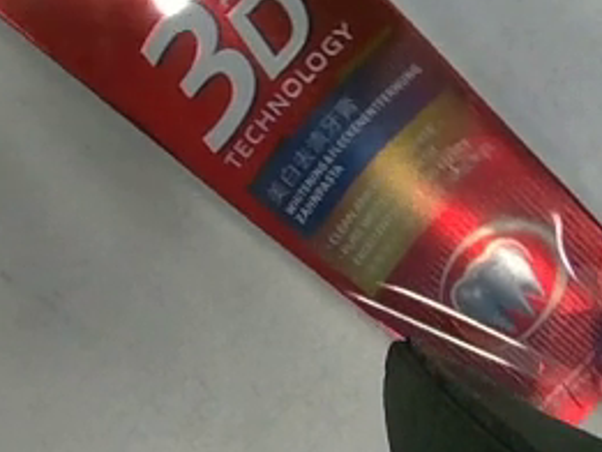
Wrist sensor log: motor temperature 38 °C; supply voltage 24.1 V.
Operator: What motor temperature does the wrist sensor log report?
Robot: The reported motor temperature is 38 °C.
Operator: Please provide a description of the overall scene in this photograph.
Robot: A shiny red tube of toothpaste lies diagonally across a plain, pale grey surface. Its packaging bears large silver lettering, blue and gold bands, and a picture of a tooth. A dark object, probably part of the gripper, intrudes at the lower right edge.
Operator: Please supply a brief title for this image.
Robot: Red Toothpaste Tube on a Grey Surface
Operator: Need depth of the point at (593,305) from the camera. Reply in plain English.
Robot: It's roughly 24.3 centimeters from the lens.
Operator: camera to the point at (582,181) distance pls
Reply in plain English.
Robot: Roughly 27.8 centimeters from the viewpoint.
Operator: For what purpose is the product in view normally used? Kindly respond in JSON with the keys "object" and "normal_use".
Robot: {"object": "tube of toothpaste", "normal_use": "cleaning and whitening teeth"}
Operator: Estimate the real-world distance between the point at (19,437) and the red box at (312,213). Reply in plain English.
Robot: ~10.8 centimeters
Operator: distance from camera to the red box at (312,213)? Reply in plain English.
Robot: Looks like 20.7 centimeters.
